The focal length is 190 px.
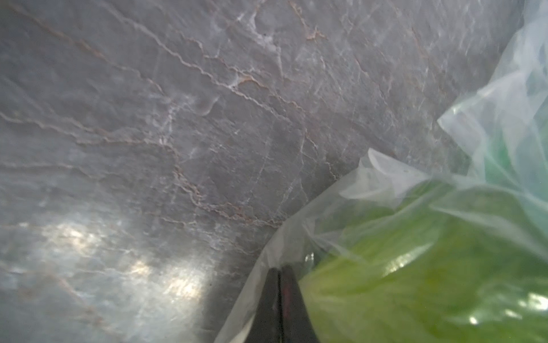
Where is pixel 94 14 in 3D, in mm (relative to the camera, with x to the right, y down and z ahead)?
(-74, -60, 79)

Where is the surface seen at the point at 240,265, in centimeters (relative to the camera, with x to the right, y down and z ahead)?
(-2.1, 5.6, 12.4)

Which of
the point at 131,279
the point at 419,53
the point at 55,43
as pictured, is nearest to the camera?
the point at 55,43

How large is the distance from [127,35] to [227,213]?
92 mm

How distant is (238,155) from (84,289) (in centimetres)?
9.5

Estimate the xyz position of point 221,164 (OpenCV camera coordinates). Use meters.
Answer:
(-0.030, -0.004, 0.109)

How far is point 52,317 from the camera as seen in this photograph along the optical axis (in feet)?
0.296

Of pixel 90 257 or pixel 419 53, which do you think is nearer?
pixel 90 257

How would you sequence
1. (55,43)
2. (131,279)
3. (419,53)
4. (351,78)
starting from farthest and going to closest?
(419,53) > (351,78) > (131,279) > (55,43)

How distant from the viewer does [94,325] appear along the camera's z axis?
0.098 m

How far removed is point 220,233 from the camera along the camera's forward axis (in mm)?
116

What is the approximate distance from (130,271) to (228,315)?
6.5 cm

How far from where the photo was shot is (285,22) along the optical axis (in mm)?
111

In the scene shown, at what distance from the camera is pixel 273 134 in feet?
0.390

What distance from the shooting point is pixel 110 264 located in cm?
9.6

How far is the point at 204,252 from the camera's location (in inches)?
4.48

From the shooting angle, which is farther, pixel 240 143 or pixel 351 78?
pixel 351 78

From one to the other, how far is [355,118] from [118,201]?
0.500 feet

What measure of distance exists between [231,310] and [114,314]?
0.062 m

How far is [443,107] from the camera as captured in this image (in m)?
0.186

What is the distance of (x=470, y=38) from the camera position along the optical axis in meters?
0.185

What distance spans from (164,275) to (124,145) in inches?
2.65

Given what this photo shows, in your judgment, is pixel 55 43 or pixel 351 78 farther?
pixel 351 78
